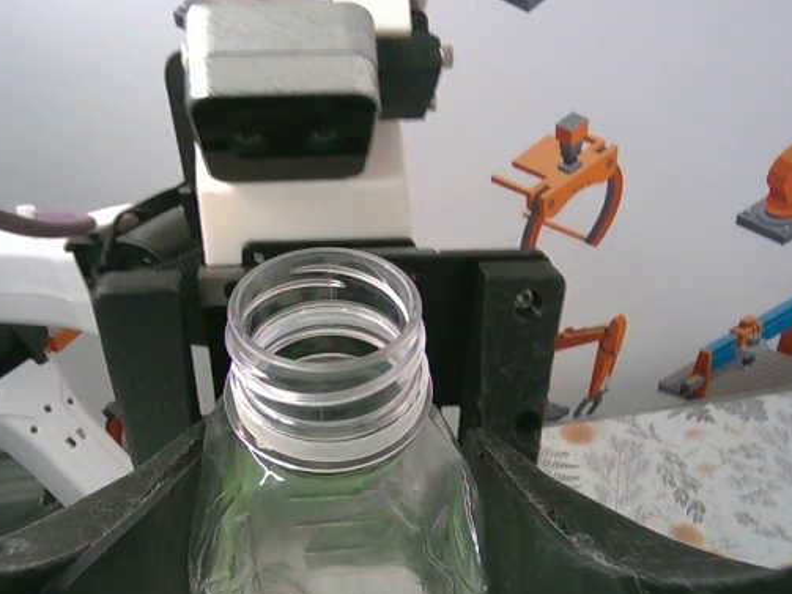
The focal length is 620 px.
distance from fingertips to the bottle ... 40 millimetres
